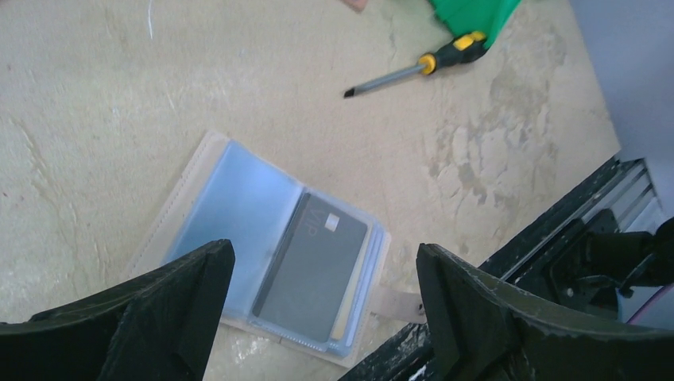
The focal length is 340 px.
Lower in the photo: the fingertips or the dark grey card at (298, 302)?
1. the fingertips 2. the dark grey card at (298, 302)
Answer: 2
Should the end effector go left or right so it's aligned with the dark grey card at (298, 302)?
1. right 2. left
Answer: 2
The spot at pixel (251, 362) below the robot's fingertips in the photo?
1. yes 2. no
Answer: 1
